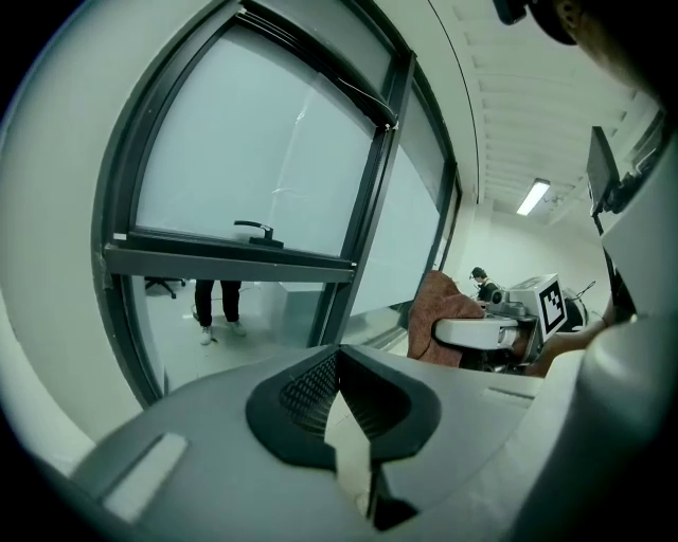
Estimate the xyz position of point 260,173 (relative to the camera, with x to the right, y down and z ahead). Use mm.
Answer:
(-262, -315, 448)

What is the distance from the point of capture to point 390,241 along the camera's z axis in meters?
1.17

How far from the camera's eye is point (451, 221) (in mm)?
2582

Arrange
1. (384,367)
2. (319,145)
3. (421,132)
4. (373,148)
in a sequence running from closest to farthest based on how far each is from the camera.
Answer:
(384,367)
(319,145)
(373,148)
(421,132)

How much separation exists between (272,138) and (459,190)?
3.36 metres

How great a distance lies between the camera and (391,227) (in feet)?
3.64

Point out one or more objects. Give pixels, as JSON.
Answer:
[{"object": "glass", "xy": [255, 160]}]

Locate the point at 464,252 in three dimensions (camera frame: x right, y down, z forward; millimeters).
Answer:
(2466, -321, 2696)

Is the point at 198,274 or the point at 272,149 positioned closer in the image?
the point at 198,274

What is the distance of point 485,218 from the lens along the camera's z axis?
2.54 m

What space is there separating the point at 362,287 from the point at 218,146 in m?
1.04

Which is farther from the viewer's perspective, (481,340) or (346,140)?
(346,140)

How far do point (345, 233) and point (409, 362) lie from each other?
0.77 metres

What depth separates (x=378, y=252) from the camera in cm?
109.7

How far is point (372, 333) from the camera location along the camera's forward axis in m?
1.70

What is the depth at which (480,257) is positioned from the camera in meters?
2.63

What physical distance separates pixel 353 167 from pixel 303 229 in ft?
1.31

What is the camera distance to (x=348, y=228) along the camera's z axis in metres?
0.81
